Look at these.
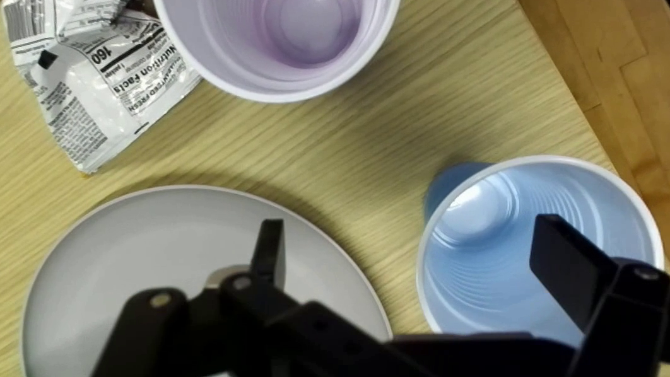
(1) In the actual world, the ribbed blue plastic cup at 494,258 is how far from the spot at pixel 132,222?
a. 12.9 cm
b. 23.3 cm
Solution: b.
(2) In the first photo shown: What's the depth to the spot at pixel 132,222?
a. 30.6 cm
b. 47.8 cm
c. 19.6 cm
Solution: a.
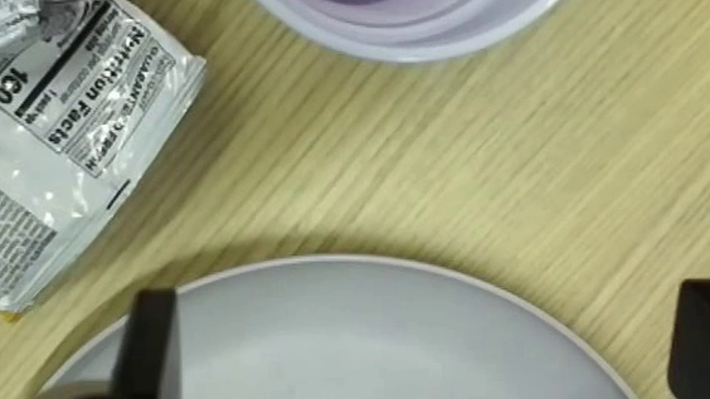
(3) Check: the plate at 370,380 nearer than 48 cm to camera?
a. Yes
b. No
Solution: a.
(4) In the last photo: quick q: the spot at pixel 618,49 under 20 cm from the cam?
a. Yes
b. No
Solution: b.
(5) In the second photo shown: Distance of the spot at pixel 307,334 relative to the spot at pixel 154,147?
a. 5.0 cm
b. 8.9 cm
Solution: b.
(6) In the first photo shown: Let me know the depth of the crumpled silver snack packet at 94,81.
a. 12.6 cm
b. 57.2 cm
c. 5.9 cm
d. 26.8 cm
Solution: d.
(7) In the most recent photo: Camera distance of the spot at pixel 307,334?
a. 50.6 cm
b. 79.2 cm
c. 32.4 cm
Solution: c.
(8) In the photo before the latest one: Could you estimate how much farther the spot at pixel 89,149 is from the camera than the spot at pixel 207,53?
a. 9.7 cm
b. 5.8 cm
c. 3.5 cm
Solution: a.
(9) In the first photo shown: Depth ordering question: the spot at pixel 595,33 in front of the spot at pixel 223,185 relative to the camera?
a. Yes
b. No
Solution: b.
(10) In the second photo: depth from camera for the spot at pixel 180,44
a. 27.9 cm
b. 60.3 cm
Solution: a.
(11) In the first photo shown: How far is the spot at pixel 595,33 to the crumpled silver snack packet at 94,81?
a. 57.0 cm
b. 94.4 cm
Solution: b.
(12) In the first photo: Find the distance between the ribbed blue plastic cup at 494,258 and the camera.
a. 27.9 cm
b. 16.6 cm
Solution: a.
